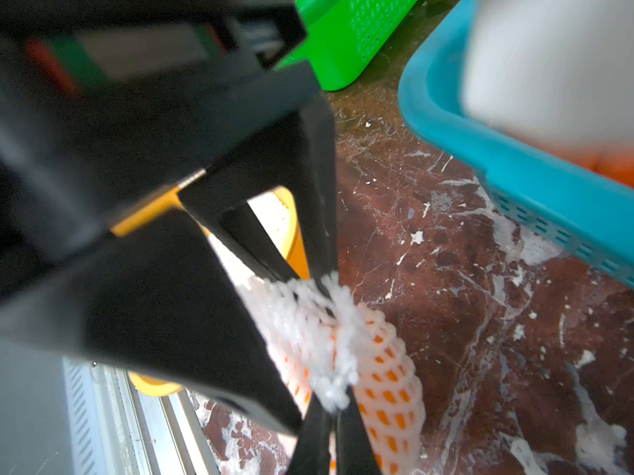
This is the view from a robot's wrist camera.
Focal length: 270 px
Where do I need to move, side to side and up and down, to be pointing at the green basket at column 350, row 27? Report lengths in inches. Tell me briefly.
Adjust 0.7 inches right and 5.5 inches up.

In the end effector's frame, what's the up/down move from the current aim to the blue basket at column 588, row 211? Report lengths in inches. Tell me briefly.
I'd say 2.4 inches up.

left or right for the blue basket at column 588, row 211
Tell me briefly.
I'm going with right.

how far till the fingertips are even with the green basket at column 350, row 27
Report lengths in inches. Tell me briefly.
9.4 inches more.

